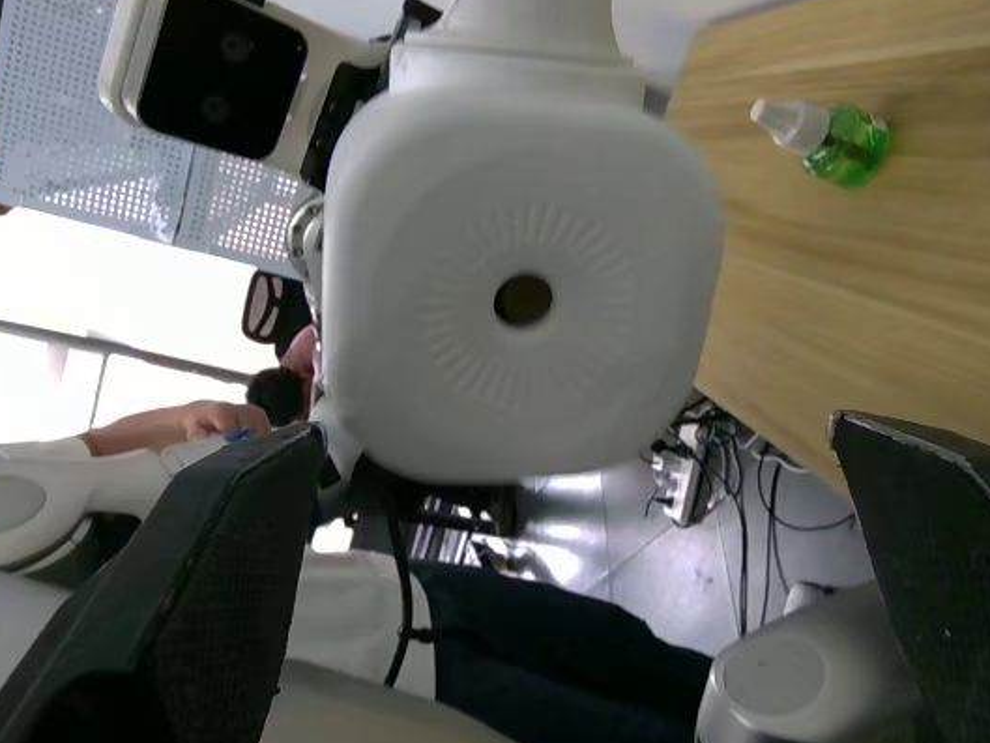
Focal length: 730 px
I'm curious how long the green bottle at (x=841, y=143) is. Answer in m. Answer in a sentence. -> My estimate is 0.081 metres.
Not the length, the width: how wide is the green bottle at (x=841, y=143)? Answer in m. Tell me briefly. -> 0.036 metres, roughly.
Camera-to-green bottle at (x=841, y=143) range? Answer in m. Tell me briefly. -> Roughly 0.419 metres.
